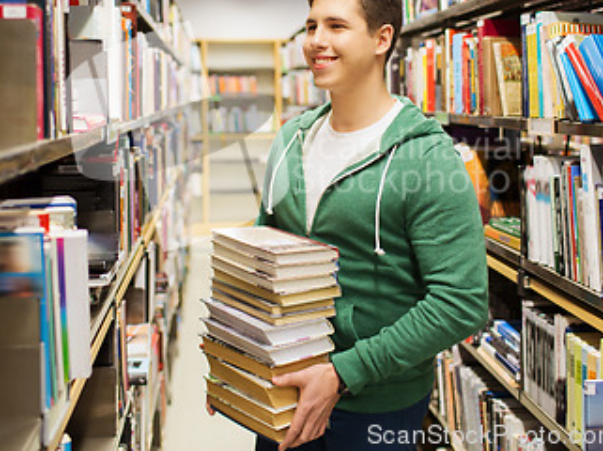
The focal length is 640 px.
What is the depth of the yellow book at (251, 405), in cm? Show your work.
Edge pixels: (206, 389), (291, 418)
True size ≈ 19.1 cm
Size in the image = √((291 - 206)² + (418 - 389)²) = 90 px
Distance from the camera = focal length × true size / size in the image = 640 × 19.1 / 90 = 135.8 cm
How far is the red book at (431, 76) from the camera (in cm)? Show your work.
Edge pixels: (431, 40), (430, 112)
True size ≈ 33.2 cm
Size in the image = √((431 - 430)² + (112 - 40)²) = 72 px
Distance from the camera = focal length × true size / size in the image = 640 × 33.2 / 72 = 295.1 cm
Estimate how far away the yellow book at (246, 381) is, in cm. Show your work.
Edge pixels: (208, 366), (296, 401)
True size ≈ 19.7 cm
Size in the image = √((296 - 208)² + (401 - 366)²) = 95 px
Distance from the camera = focal length × true size / size in the image = 640 × 19.7 / 95 = 132.7 cm
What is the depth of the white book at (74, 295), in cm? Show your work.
Edge pixels: (67, 229), (83, 379)
True size ≈ 21.3 cm
Size in the image = √((83 - 67)² + (379 - 229)²) = 151 px
Distance from the camera = focal length × true size / size in the image = 640 × 21.3 / 151 = 90.3 cm
